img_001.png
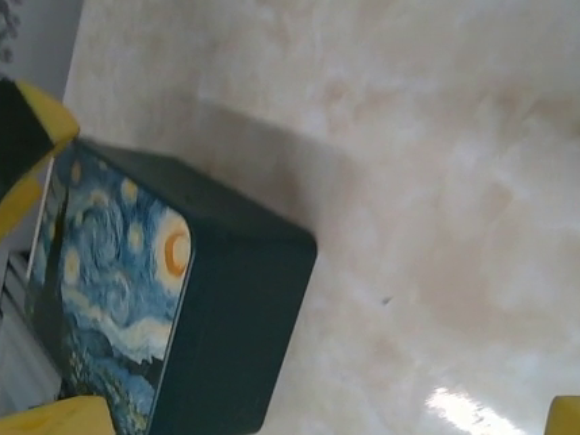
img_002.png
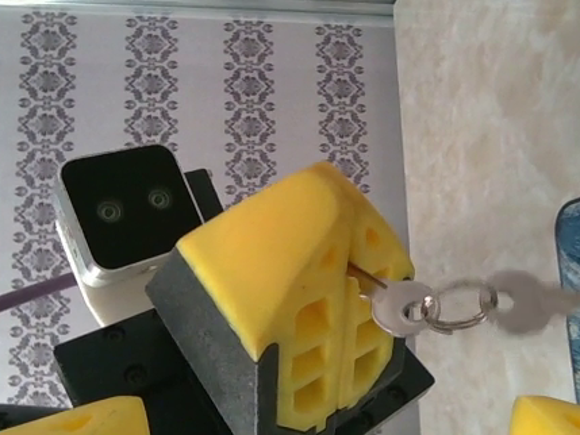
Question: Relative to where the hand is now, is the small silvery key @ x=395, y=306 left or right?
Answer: right

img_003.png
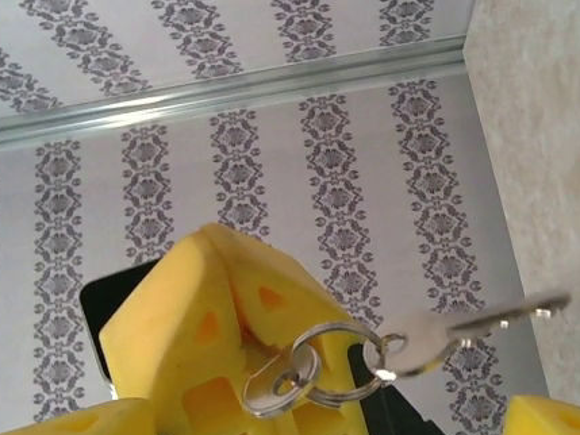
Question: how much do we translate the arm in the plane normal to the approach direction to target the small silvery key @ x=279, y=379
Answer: 1.0 centimetres left, 0.1 centimetres up

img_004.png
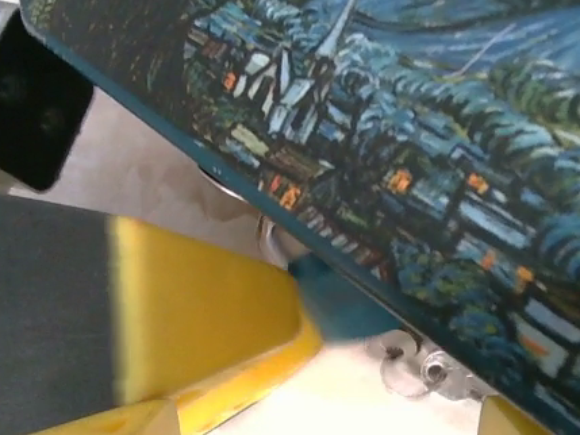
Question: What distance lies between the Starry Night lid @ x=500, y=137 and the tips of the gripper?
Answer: 5.8 centimetres

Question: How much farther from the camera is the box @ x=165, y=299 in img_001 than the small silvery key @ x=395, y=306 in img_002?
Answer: 12.0 centimetres

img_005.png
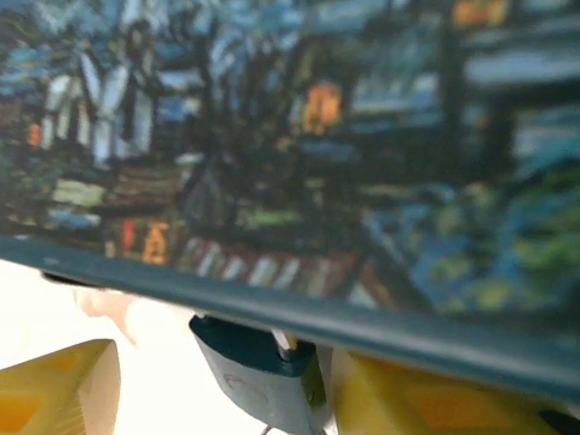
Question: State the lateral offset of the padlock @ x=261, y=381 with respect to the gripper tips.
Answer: 0.6 centimetres right

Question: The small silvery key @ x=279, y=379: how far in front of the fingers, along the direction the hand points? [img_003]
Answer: 1.0 centimetres

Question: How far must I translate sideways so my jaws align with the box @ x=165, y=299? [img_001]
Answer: 7.0 centimetres left

